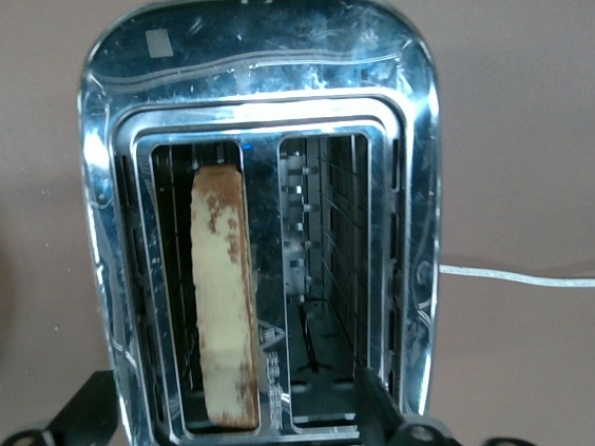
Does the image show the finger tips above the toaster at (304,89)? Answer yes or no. No
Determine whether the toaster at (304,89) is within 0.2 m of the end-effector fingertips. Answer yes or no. Yes
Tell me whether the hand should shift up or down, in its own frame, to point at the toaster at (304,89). Up
